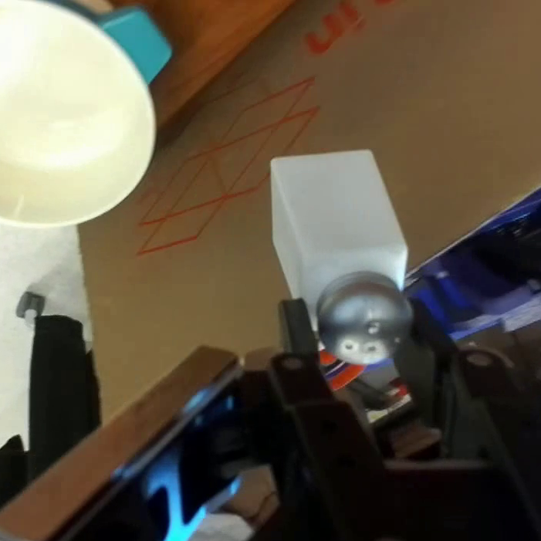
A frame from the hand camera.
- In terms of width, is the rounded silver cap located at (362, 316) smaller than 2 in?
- yes
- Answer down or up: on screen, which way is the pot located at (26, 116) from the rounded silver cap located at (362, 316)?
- up
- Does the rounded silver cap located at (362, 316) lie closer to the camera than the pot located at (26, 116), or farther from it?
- closer
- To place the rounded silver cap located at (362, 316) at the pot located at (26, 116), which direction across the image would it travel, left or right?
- left
